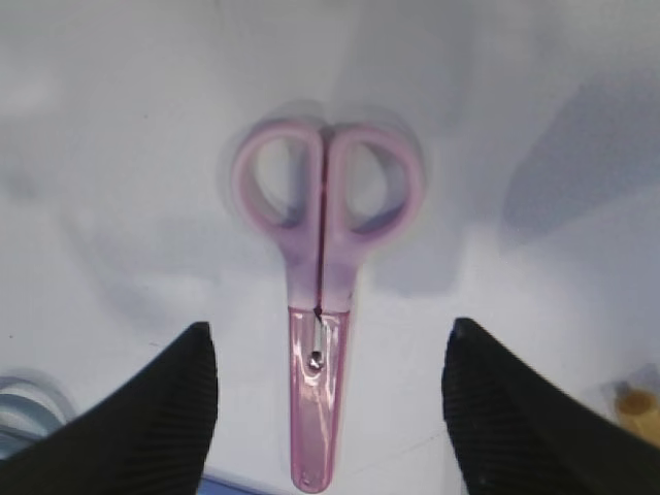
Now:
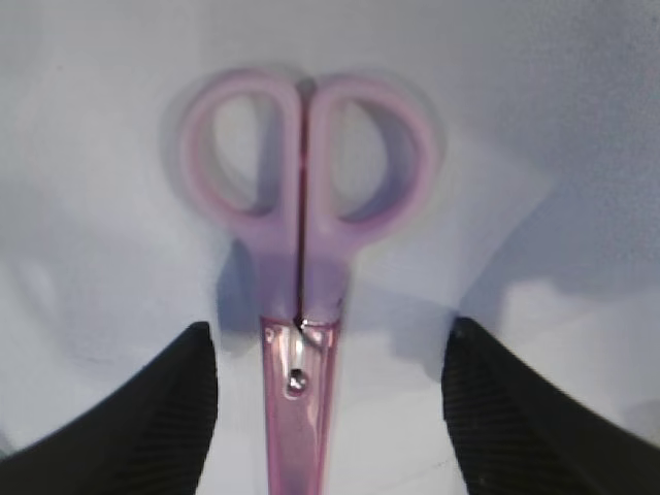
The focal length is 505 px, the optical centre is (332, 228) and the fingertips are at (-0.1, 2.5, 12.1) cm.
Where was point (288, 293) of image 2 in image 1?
[310, 288]
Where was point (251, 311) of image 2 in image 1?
[282, 303]
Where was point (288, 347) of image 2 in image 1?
[309, 332]
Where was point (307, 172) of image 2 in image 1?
[327, 195]
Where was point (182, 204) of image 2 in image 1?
[231, 220]
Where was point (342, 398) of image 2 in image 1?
[352, 378]
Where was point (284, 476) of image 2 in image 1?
[303, 445]
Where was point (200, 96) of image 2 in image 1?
[248, 140]
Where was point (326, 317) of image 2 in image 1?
[339, 308]
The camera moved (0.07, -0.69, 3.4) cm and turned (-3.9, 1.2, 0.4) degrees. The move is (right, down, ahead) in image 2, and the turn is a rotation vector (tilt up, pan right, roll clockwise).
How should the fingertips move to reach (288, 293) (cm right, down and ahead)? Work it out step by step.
Same point in image 1: (310, 288)
Lens distortion: small
With the camera's turn undone = (310, 288) rotated by (3.9, -1.2, -0.4) degrees = (300, 254)
Disparity in y = 254 − 293 = -39 px
Pixels from centre = 254 − 228 = 26 px
Depth = (focal length × move down − pixels from centre × move ahead) ÷ disparity = (505 × (-0.69) − 26 × 3.4) ÷ (-39) = (-348.45 − 88.4) ÷ (-39) = -436.85 ÷ (-39) = 11.2 cm
Right of the camera = (x − centre x) × depth ÷ focal length = (288 − 332) × 11.2 ÷ 505 = -1.0 cm
Down from the camera = (y − centre y) × depth ÷ focal length = (293 − 228) × 11.2 ÷ 505 = 1.4 cm
From the fingertips = (right, down, depth) − fingertips = (-1.0, 1.4, 11.2) − (-0.1, 2.5, 12.1) = (-0.9, -1.1, -0.9) cm
Would the fingertips close on that exact spot? maybe
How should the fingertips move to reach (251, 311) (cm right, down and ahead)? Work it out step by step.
Same point in image 1: (282, 303)
Lens distortion: small
With the camera's turn undone = (282, 303) rotated by (3.9, -1.2, -0.4) degrees = (272, 269)
Disparity in y = 269 − 311 = -42 px
Pixels from centre = 269 − 228 = 41 px
Depth = (focal length × move down − pixels from centre × move ahead) ÷ disparity = (505 × (-0.69) − 41 × 3.4) ÷ (-42) = (-348.45 − 139.4) ÷ (-42) = -487.85 ÷ (-42) = 11.6 cm
Right of the camera = (x − centre x) × depth ÷ focal length = (251 − 332) × 11.6 ÷ 505 = -1.9 cm
Down from the camera = (y − centre y) × depth ÷ focal length = (311 − 228) × 11.6 ÷ 505 = 1.9 cm
From the fingertips = (right, down, depth) − fingertips = (-1.9, 1.9, 11.6) − (-0.1, 2.5, 12.1) = (-1.8, -0.6, -0.5) cm
Would the fingertips close on that exact spot? yes
